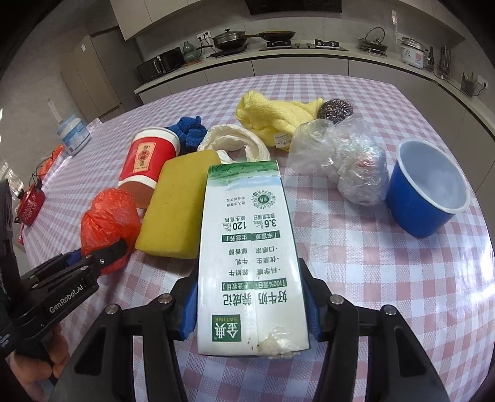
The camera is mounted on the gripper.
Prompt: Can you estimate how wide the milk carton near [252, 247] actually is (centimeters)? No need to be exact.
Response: 5cm or so.

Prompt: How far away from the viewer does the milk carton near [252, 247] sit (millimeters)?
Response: It's roughly 96mm from the lens.

